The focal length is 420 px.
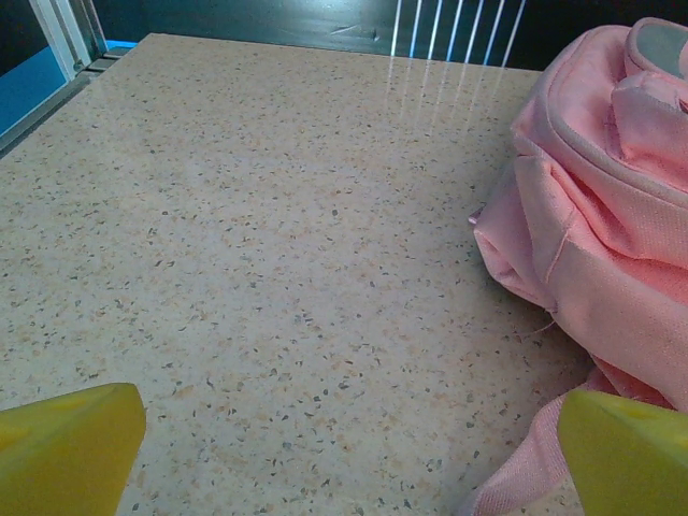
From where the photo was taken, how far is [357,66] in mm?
394

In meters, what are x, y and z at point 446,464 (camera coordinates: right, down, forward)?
(0.039, 0.078, 0.157)

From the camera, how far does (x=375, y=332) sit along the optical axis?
0.642 ft

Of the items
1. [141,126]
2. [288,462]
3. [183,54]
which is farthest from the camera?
[183,54]

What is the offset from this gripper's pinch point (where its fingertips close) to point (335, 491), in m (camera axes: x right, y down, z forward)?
(-0.004, 0.050, 0.056)

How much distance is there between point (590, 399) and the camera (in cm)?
8.3

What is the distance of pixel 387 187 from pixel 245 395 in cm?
15.8

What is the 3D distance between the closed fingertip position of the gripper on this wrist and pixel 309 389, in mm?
86

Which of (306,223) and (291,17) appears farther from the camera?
(291,17)

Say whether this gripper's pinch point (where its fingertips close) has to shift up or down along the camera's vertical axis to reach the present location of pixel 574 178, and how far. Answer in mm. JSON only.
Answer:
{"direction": "up", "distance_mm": 63}

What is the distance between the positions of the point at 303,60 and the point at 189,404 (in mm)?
339

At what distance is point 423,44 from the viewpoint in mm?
409

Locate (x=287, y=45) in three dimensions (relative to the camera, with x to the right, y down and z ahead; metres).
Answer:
(-0.057, -0.215, 0.422)

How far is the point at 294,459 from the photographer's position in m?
0.156

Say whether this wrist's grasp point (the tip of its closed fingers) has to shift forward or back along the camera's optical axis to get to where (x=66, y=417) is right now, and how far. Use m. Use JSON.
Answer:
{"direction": "back", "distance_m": 0.019}

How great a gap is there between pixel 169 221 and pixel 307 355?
0.387ft

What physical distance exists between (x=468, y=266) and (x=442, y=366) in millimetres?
65

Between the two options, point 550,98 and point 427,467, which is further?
point 550,98

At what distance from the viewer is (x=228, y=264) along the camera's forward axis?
21.9 cm

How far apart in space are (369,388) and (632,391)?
96mm

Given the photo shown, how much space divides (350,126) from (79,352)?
0.763ft

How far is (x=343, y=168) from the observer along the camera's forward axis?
0.927 feet

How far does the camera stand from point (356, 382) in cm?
17.8

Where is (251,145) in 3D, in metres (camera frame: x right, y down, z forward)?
(-0.066, -0.079, 0.296)

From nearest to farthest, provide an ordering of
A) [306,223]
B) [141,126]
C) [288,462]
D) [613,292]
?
1. [613,292]
2. [288,462]
3. [306,223]
4. [141,126]

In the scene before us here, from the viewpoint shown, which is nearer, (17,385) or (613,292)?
(613,292)

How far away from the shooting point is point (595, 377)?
0.177 metres
